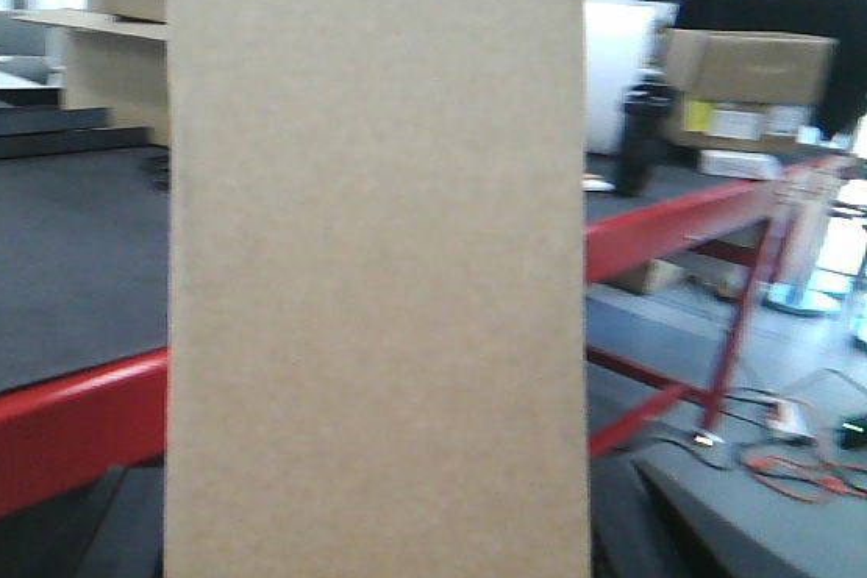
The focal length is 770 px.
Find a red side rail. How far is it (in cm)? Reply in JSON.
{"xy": [10, 441], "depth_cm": 66.3}
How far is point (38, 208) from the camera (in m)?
1.248
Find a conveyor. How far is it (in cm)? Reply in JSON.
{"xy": [10, 283], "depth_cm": 93.7}
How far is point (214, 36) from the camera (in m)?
0.088
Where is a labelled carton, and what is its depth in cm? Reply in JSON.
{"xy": [747, 67], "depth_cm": 155.7}
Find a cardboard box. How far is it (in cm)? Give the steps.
Location: (380, 330)
Endpoints: (169, 329), (581, 329)
Size in the image = 581 - 169 = 412 px
True size: about 4.8 cm
Distance from the camera = focal length * true size / size in the image = 770 * 4.8 / 412 = 9.0 cm
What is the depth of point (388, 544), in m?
0.088
